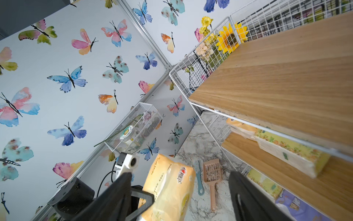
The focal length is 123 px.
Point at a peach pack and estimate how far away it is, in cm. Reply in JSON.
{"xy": [170, 191], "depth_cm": 24.5}
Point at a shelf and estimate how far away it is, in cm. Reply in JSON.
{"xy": [276, 76], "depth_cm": 15.9}
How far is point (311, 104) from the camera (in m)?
0.110
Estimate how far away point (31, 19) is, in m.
0.513
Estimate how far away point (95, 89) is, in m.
0.647
